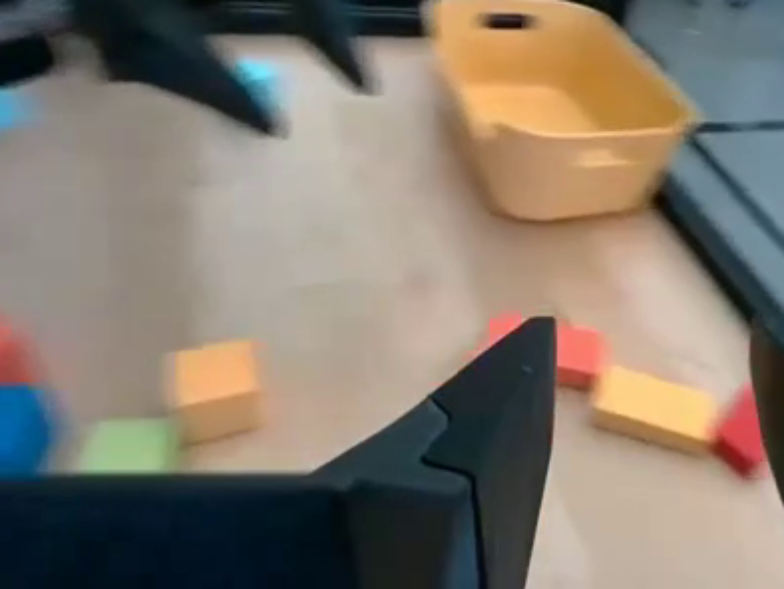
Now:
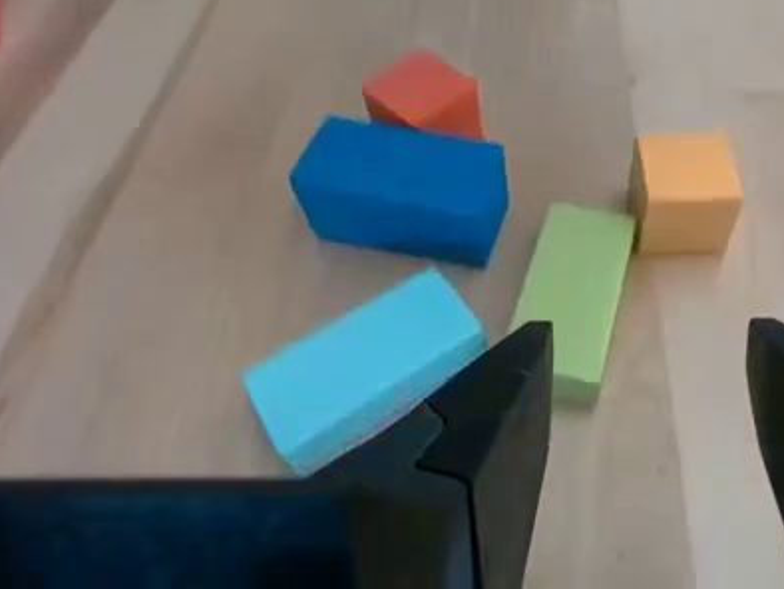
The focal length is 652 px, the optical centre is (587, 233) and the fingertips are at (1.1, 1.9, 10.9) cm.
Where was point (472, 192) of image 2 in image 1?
[4, 433]
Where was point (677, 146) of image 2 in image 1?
[210, 356]
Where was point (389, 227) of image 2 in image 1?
out of view
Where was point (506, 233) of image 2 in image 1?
[56, 453]
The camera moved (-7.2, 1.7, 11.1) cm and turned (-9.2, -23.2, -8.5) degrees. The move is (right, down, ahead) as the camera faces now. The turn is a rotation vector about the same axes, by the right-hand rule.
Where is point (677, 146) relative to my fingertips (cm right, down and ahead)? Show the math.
Same point in image 1: (210, 356)
Lens distortion: small
With the camera's turn undone = (210, 356) rotated by (9.2, 23.2, 8.5) degrees = (506, 209)
Disparity in x = 506 − 677 = -171 px
Pixels from centre = 506 − 587 = -81 px
Depth = (focal length × move right − pixels from centre × move ahead) ÷ disparity = (652 × (-7.2) − (-81) × 11.1) ÷ (-171) = (-4694.4 − (-899.1)) ÷ (-171) = -3795.3 ÷ (-171) = 22.2 cm
Right of the camera = (x − centre x) × depth ÷ focal length = (677 − 587) × 22.2 ÷ 652 = 3.1 cm
Down from the camera = (y − centre y) × depth ÷ focal length = (146 − 233) × 22.2 ÷ 652 = -3.0 cm
Offset = (right, down, depth) − fingertips = (3.1, -3.0, 22.2) − (1.1, 1.9, 10.9) = (2.0, -4.9, 11.3) cm
Is that point where the fingertips would close? no
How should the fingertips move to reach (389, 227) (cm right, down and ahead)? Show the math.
Same point in image 1: out of view, so can't triangulate
Estimated depth ≈ 20.6 cm
Right of the camera = (x − centre x) × depth ÷ focal length = (389 − 587) × 20.6 ÷ 652 = -6.3 cm
Down from the camera = (y − centre y) × depth ÷ focal length = (227 − 233) × 20.6 ÷ 652 = -0.2 cm
Offset = (right, down, depth) − fingertips = (-6.3, -0.2, 20.6) − (1.1, 1.9, 10.9) = (-7.4, -2.1, 9.7) cm
Is that point where the fingertips would close? no
